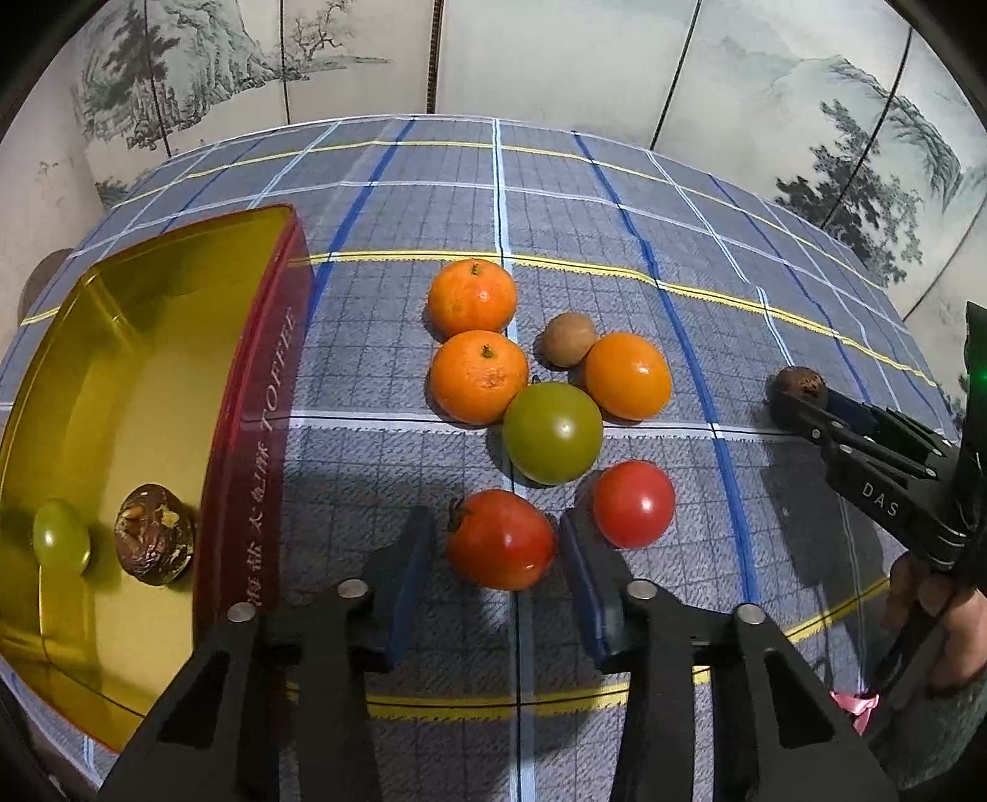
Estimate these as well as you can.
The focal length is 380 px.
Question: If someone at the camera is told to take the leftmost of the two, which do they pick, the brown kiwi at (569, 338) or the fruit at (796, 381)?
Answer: the brown kiwi

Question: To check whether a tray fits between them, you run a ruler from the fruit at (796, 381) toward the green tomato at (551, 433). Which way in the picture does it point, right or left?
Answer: left

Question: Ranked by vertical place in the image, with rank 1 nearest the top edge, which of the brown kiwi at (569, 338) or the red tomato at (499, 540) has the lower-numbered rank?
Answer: the brown kiwi

